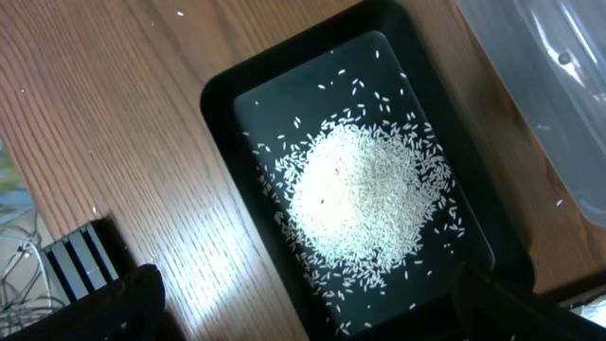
Q: Can you tell how far the point at <507, 97> is from the camera?
A: Around 27.9 centimeters
Q: how far is it the point at <325, 104> to the point at <507, 97>
A: Around 16.6 centimeters
Q: Estimate depth: the point at <438, 197>.
A: Around 28.0 centimeters
Q: Say the depth of the point at <230, 95>.
A: Around 28.3 centimeters
Q: What distance is the point at <583, 55> from the camera at?
A: Around 27.2 centimeters
Q: Is the point at <325, 104> out past 17 centimeters from the camera?
A: Yes
Q: Looking at this photo, what's the depth of the point at <443, 241>?
A: Around 28.0 centimeters
Q: In this picture, how far from the camera is the point at <184, 177>?
A: Around 29.5 centimeters
